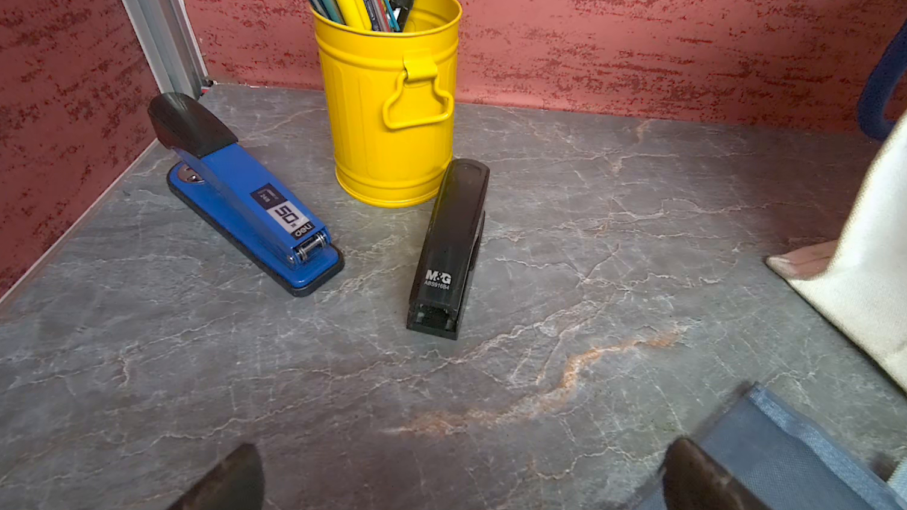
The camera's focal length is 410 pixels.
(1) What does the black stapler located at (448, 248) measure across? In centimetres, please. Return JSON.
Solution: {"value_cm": 3.0}
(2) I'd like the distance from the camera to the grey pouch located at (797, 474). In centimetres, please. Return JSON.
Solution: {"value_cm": 19.2}
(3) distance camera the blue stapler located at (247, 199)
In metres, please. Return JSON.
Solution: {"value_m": 0.226}
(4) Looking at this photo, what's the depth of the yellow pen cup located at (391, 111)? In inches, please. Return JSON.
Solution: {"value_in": 9.6}
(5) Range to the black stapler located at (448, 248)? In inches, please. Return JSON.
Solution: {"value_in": 8.6}
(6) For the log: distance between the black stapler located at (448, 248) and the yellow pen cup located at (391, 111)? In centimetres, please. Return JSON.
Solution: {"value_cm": 8.8}
